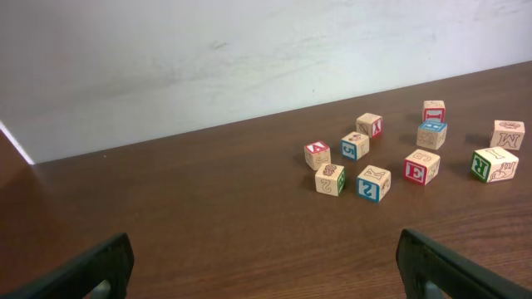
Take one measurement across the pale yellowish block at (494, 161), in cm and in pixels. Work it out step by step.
Real size: about 4.1 cm
Edge pixels: (492, 147), (497, 180)
Size in pixels = sqrt((497 - 492)^2 + (180 - 147)^2) = 33 px
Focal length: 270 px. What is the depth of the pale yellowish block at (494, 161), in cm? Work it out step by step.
Distance from the camera = focal length * real size / size in pixels = 270 * 4.1 / 33 = 33.5 cm
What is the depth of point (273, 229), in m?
0.329
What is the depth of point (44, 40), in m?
0.526
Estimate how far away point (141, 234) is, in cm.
36.8
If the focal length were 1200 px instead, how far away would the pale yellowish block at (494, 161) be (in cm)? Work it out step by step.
Distance from the camera = focal length * real size / size in pixels = 1200 * 4.1 / 33 = 149.1 cm
